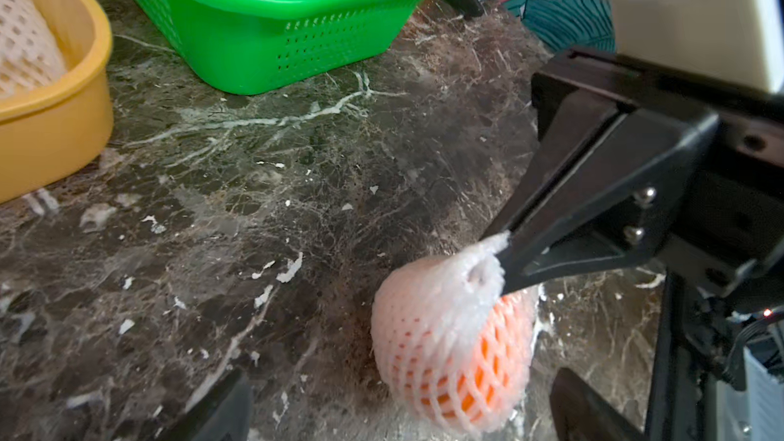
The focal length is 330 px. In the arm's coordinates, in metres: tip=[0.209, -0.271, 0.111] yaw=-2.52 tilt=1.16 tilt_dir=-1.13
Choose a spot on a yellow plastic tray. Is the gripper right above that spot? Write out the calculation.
Yellow plastic tray: at (11, 145)
Spot straight below the gripper: (324, 421)
Error right in the picture: about -0.148 m
Error up in the picture: about 0.078 m
Picture right, in the arm's axes = (cos(yaw), sin(yaw)) = (cos(-2.52), sin(-2.52)) = (-0.813, -0.582)
Picture up, in the arm's axes = (-sin(yaw), cos(yaw)) = (0.582, -0.813)
Move = error right * picture right + error up * picture up = -0.148 * (-0.813, -0.582) + 0.078 * (0.582, -0.813) = (0.166, 0.023) m
Goal = tip + move = (0.209, -0.271) + (0.166, 0.023) = (0.375, -0.248) m
Length of the move = sqrt(0.166^2 + 0.023^2) = 0.168 m
Lined up (within 0.02 m)? 0.168 >= 0.02, so no
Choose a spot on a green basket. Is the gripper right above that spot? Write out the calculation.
Green basket: at (345, 2)
Spot straight below the gripper: (324, 421)
Error right in the picture: about -0.036 m (measured in the arm's xy plane; from this camera angle, the point appears right of the landing spot)
Error up in the picture: about 0.189 m
Picture right, in the arm's axes = (cos(yaw), sin(yaw)) = (cos(-2.52), sin(-2.52)) = (-0.813, -0.582)
Picture up, in the arm's axes = (-sin(yaw), cos(yaw)) = (0.582, -0.813)
Move = error right * picture right + error up * picture up = -0.036 * (-0.813, -0.582) + 0.189 * (0.582, -0.813) = (0.139, -0.133) m
Goal = tip + move = (0.209, -0.271) + (0.139, -0.133) = (0.348, -0.404) m
Length of the move = sqrt(0.139^2 + (-0.133)^2) = 0.192 m
Lined up (within 0.02 m)? 0.192 >= 0.02, so no
